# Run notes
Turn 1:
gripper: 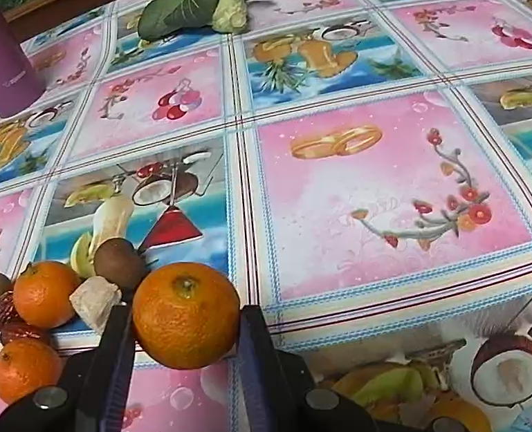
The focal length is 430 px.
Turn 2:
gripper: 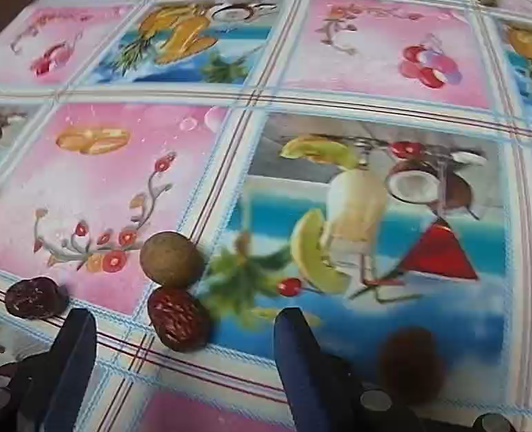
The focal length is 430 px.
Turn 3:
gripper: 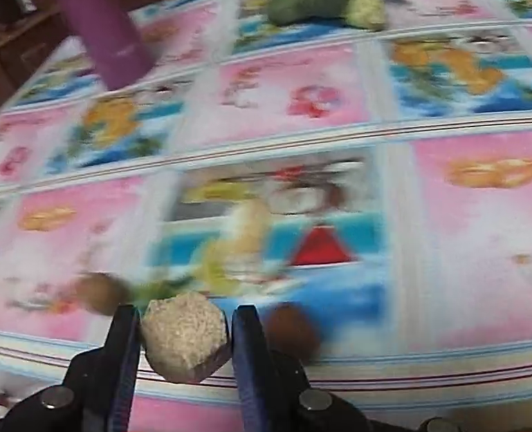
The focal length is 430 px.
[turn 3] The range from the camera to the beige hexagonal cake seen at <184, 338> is 11 cm.
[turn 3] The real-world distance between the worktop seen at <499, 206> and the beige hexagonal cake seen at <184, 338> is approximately 16 cm.
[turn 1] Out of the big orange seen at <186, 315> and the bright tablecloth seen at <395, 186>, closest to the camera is the big orange.
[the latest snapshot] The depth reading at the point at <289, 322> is 16 cm.
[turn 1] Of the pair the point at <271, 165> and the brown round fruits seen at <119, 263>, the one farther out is the point at <271, 165>.
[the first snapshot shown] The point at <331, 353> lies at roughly 16 cm from the camera.
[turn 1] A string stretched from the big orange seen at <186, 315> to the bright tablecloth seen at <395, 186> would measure 14 cm.
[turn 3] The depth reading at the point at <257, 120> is 29 cm.
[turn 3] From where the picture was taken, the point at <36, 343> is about 20 cm away.
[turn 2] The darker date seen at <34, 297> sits 16 cm from the camera.
